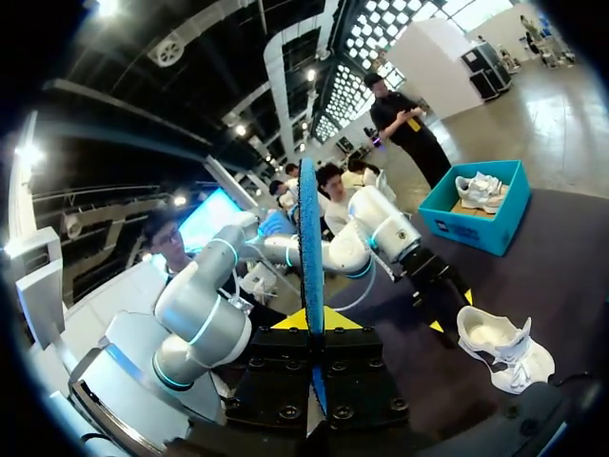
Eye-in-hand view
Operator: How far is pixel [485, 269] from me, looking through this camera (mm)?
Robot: ~426 millimetres
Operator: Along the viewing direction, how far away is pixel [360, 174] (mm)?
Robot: ~2272 millimetres
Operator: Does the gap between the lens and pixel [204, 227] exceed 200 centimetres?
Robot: no
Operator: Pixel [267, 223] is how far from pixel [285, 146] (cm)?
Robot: ~476.1 centimetres
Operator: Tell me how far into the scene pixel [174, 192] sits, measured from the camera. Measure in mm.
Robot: ~5104 millimetres
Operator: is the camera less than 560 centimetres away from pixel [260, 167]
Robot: no
